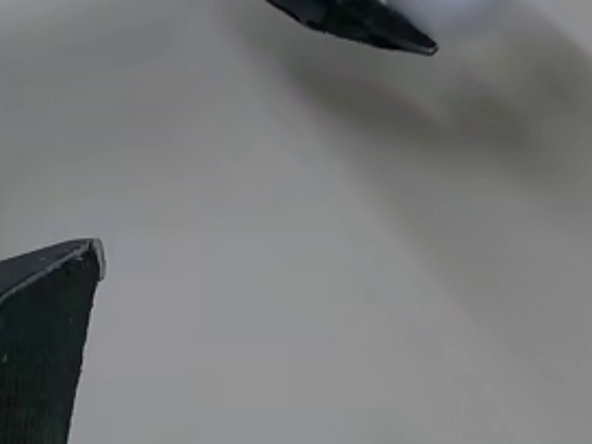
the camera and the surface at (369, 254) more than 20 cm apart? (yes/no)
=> yes
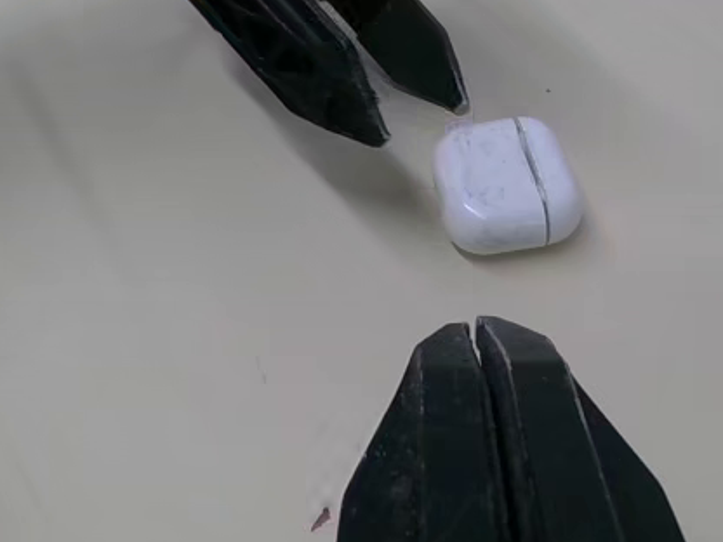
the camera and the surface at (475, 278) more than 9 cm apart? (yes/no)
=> yes
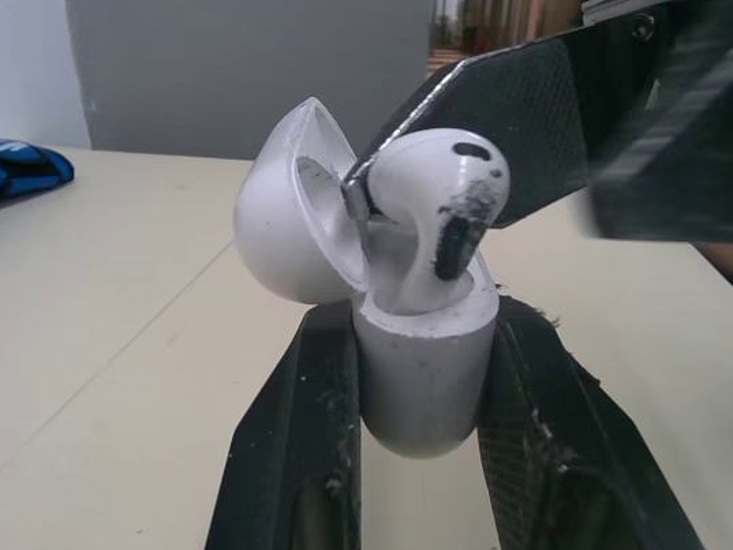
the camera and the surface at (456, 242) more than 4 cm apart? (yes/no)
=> yes
